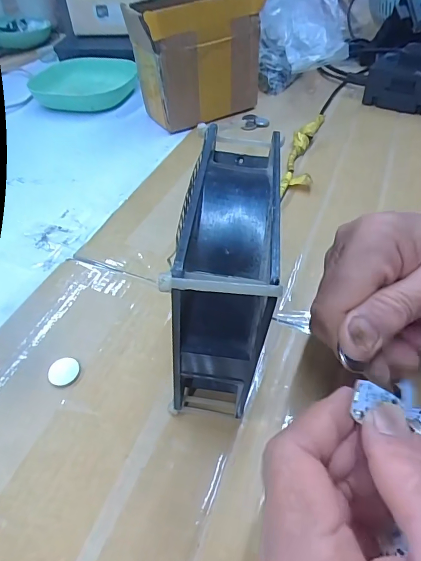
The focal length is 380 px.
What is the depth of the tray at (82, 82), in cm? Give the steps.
Edge pixels: (27, 84), (136, 84)
True size ≈ 15.4 cm
Size in the image = 136 - 27 = 109 px
Depth = focal length · true size / size in the image = 380 · 15.4 / 109 = 53.7 cm
